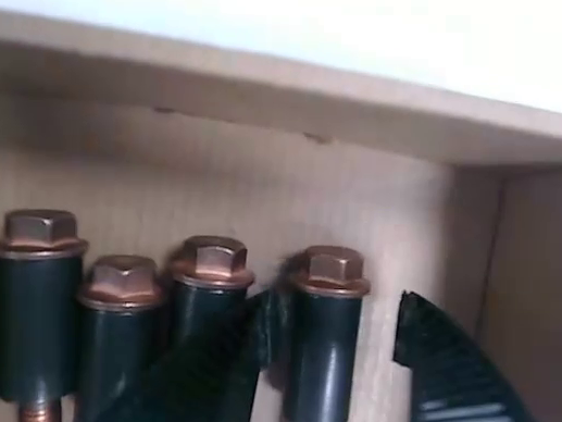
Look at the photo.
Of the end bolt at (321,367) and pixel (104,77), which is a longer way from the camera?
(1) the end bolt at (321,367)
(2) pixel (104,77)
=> 1
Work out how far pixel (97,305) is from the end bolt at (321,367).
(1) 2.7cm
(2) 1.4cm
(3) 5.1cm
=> 3
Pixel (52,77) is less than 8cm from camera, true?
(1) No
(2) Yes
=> 1
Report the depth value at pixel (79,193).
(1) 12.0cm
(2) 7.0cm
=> 1
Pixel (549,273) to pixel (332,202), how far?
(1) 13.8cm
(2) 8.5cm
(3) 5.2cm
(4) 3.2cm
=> 3
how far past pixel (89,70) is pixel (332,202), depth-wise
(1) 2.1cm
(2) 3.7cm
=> 2
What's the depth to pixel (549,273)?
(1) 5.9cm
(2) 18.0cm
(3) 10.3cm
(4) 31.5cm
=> 3
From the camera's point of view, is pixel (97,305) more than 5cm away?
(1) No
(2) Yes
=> 2
